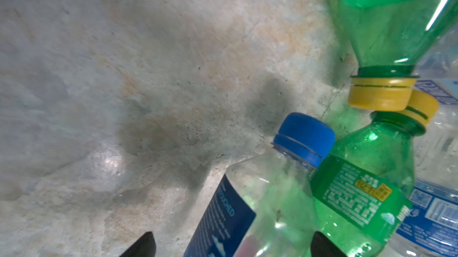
Looking at the wrist camera feed, what's the up/down separation between the green bottle at x=396, y=20 and the gripper's pointing line? -> up by 100 mm
Figure out the distance from the fingertips to the blue label at x=428, y=221. -> ~181 mm
How far must the arm move sideways so the gripper is aligned with the green bottle at x=396, y=20? -> right by 83 mm
how far ahead along the gripper direction is the green bottle at x=396, y=20 -> ~37 mm
